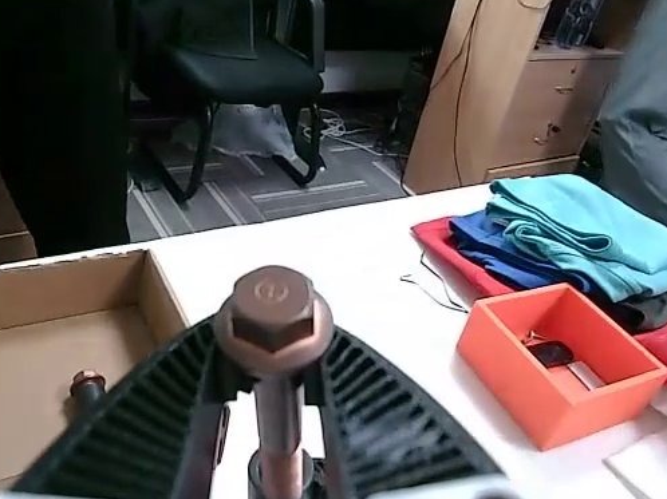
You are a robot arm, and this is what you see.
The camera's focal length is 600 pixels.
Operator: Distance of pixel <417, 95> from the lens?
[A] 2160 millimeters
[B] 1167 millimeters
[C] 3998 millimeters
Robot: A
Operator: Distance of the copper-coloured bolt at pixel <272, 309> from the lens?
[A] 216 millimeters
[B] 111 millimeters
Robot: B
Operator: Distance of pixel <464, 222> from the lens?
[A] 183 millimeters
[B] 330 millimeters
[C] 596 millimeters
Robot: C
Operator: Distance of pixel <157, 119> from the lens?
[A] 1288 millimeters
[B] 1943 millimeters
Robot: B
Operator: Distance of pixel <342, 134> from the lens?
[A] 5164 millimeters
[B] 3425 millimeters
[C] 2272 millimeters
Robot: C
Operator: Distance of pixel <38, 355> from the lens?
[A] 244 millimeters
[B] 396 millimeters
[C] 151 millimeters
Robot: B
